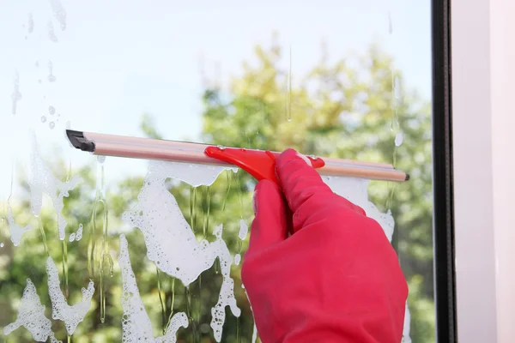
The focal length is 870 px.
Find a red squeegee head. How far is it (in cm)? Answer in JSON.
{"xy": [253, 160], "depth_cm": 66.5}
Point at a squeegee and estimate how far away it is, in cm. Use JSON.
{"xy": [223, 155], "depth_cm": 65.9}
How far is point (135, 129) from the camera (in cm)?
66.1
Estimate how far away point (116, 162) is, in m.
0.65
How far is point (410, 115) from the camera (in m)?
0.83
